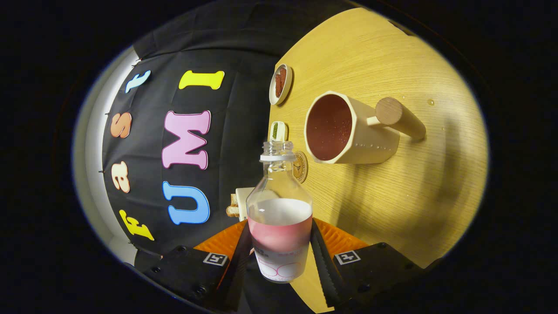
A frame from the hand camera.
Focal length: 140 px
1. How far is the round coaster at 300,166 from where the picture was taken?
387 millimetres.
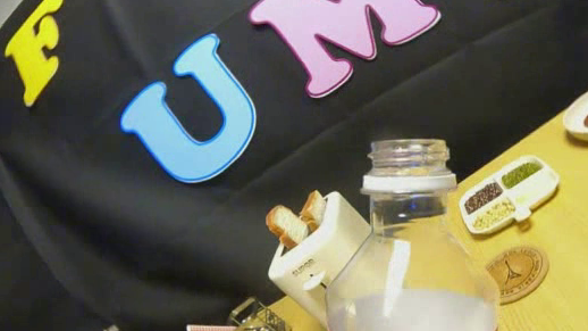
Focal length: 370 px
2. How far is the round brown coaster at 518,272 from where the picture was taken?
352 millimetres.
